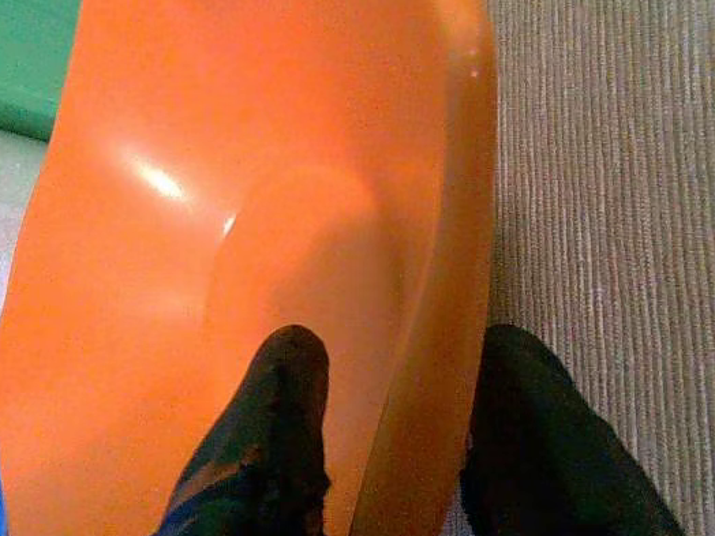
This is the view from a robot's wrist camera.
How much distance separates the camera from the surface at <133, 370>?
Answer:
8.2 in
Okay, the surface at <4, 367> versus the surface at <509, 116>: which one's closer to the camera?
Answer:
the surface at <509, 116>
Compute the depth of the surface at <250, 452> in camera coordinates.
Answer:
2.5 in
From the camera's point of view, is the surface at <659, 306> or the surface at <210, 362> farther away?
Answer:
the surface at <210, 362>
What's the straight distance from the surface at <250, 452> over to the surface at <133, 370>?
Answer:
6.3 in
